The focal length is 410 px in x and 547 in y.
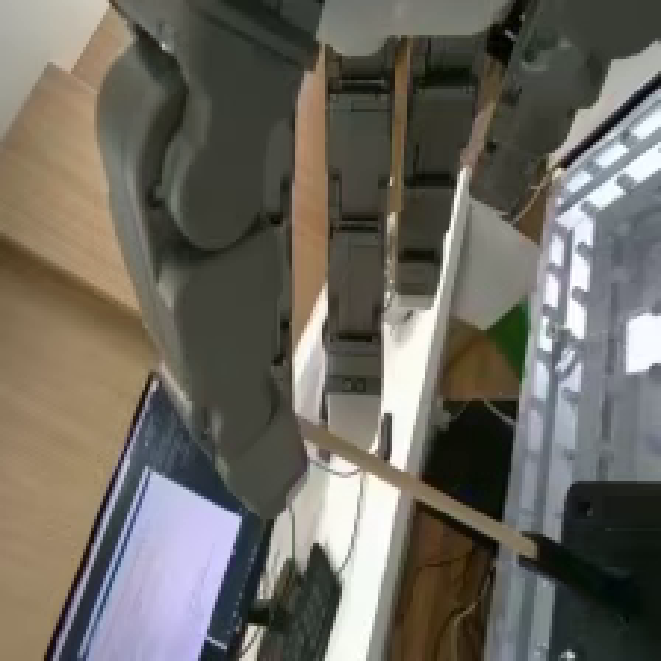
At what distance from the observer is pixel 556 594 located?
7.29 inches

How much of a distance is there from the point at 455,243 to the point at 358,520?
1.171ft

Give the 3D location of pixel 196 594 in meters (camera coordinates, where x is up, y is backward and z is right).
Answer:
(-0.386, -0.773, -0.267)

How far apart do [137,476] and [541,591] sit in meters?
0.78

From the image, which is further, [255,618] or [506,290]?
[255,618]

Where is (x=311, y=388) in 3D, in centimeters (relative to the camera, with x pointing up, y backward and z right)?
(-10.5, -95.8, -5.5)

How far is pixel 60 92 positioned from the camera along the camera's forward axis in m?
2.43

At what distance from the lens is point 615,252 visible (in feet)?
0.79

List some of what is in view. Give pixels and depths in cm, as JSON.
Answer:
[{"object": "chopstick", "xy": [429, 497], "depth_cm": 18.0}]

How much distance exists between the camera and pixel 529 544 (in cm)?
16.1

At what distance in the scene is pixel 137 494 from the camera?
795 millimetres

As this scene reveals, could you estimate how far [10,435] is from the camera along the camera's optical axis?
2.17 meters

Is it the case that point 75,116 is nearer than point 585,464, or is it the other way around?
point 585,464

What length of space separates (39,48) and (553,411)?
3.23 m

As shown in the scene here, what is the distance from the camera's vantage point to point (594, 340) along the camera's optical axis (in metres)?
0.23

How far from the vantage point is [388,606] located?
1.598 ft

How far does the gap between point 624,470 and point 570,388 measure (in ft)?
0.14
